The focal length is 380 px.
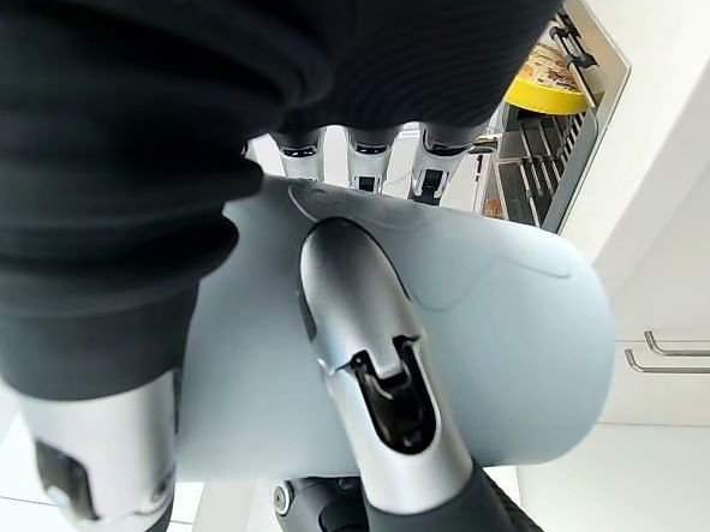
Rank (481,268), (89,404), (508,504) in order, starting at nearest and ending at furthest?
(89,404)
(508,504)
(481,268)

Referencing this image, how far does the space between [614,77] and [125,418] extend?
0.476m

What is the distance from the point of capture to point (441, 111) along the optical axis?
0.092 m

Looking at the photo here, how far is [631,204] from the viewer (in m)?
0.366

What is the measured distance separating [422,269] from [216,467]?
0.072 meters

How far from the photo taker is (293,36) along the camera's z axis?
0.058 metres

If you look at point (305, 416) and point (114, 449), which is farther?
point (305, 416)

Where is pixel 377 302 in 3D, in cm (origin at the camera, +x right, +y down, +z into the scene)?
(0.4, 0.7, 7.5)

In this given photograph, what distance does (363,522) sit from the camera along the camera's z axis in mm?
101

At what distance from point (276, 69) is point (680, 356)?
87.1cm

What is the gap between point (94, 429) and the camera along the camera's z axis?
0.199 feet

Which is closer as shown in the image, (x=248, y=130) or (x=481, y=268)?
(x=248, y=130)

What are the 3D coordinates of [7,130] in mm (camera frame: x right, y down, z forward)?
(-39, -15, 40)

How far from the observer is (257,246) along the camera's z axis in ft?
0.301

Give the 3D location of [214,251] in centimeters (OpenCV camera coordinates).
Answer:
(-2.4, -0.2, 6.2)

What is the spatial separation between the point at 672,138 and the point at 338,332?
35.8 centimetres

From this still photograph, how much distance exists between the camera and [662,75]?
0.318m

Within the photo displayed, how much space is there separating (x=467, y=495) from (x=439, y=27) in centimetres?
8.2

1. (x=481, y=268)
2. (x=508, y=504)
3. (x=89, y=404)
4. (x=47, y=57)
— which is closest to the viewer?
(x=47, y=57)

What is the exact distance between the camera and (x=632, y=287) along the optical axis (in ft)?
1.795

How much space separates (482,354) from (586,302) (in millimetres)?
41

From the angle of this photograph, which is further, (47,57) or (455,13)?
(455,13)

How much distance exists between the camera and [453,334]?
0.100m
